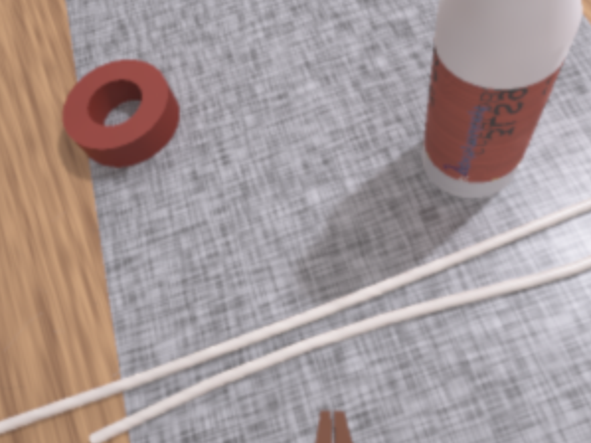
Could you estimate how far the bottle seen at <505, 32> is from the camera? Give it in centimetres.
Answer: ~17.0 cm
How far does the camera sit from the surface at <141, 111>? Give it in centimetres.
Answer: ~29.3 cm
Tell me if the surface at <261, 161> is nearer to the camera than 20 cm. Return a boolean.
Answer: false
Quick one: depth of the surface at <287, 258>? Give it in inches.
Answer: ~10.3 in
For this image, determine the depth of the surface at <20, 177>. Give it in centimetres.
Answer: ~31.1 cm
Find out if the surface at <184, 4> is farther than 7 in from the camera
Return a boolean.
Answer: true
